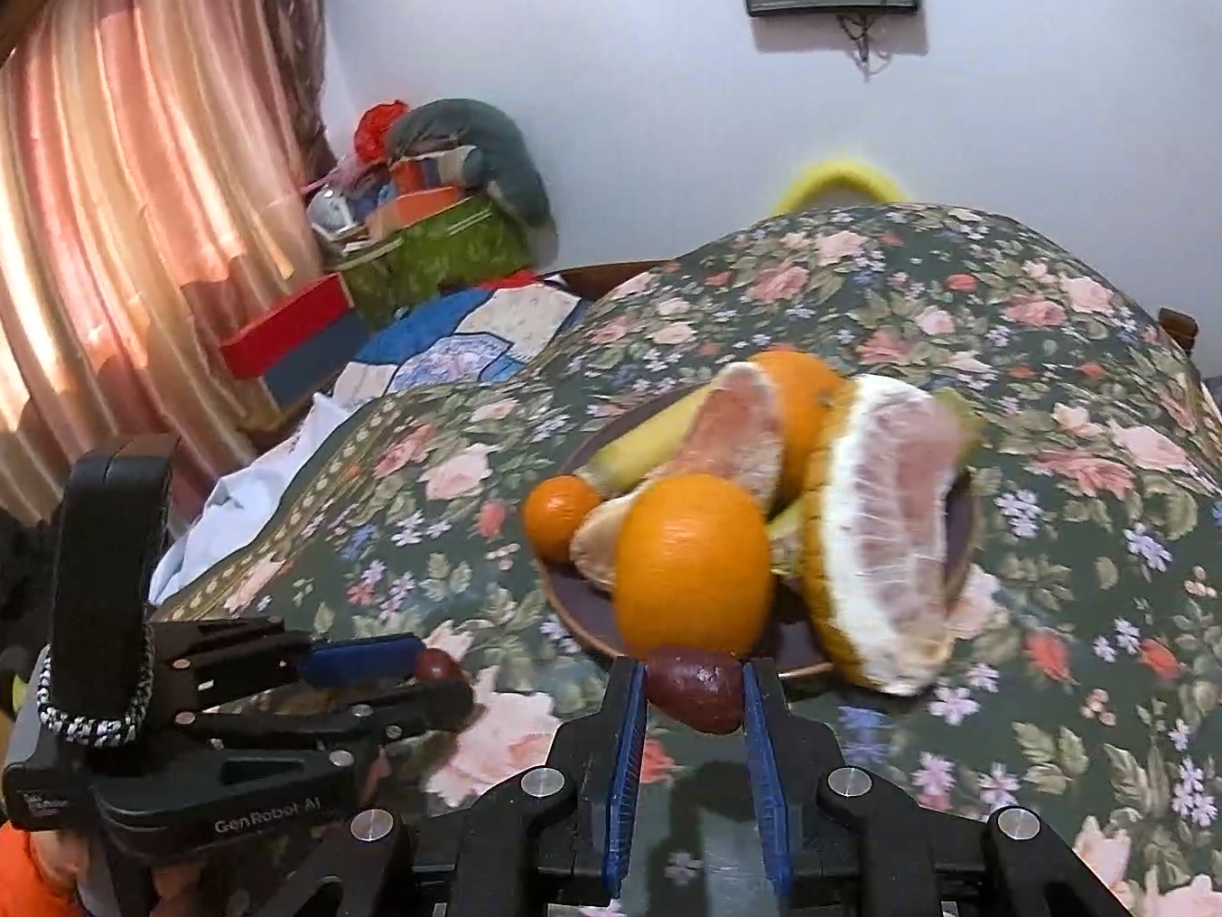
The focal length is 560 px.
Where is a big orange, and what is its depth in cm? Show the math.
Pixel: (691, 564)
Endpoints: (615, 566), (769, 565)
Size in the image = √((769 - 615)² + (566 - 565)²) = 154 px
True size ≈ 4.6 cm
Depth = focal length × true size / size in the image = 560 × 4.6 / 154 = 16.7 cm
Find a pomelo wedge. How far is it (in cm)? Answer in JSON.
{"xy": [891, 449], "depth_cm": 17.6}
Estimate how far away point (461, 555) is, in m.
0.262
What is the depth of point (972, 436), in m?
0.204
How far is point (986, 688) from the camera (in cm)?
16.6
